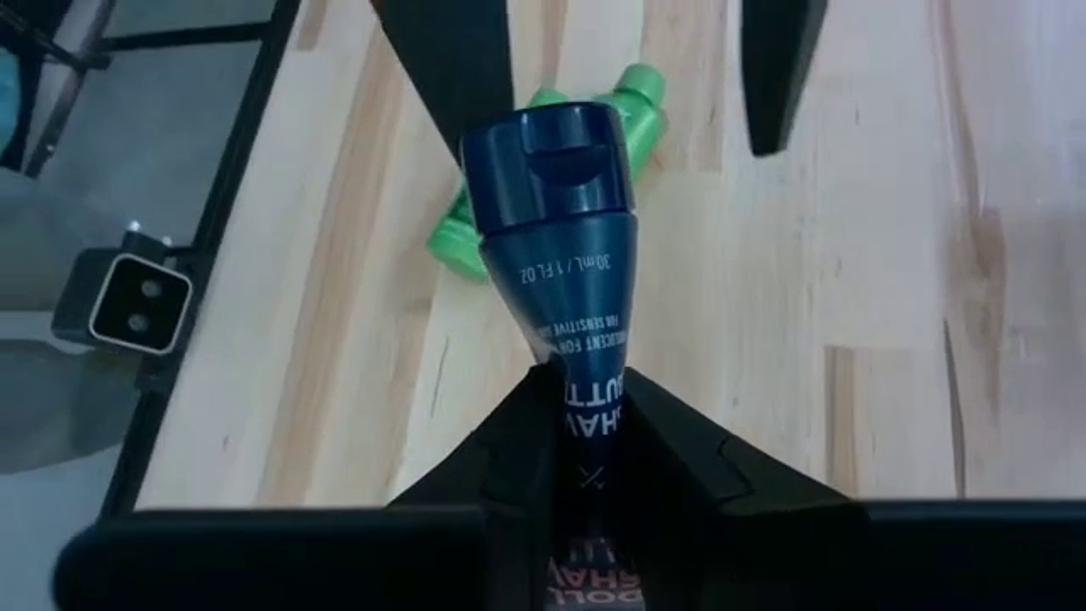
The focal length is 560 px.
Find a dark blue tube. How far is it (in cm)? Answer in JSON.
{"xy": [545, 158], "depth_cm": 8.4}
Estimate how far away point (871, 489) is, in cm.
20.4
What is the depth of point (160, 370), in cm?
29.2
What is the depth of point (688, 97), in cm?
27.6
